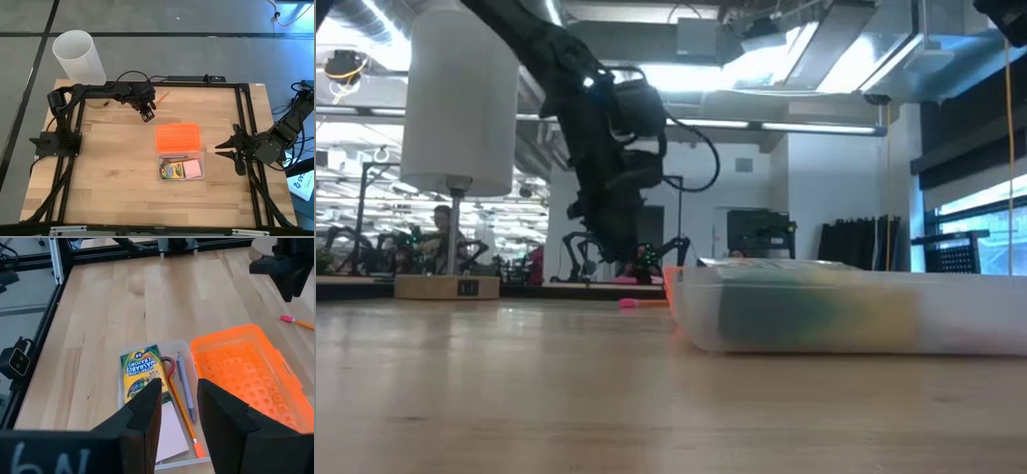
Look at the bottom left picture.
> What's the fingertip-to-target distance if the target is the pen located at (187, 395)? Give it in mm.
The gap is 258 mm.
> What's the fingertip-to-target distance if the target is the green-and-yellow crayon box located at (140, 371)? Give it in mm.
The gap is 250 mm.
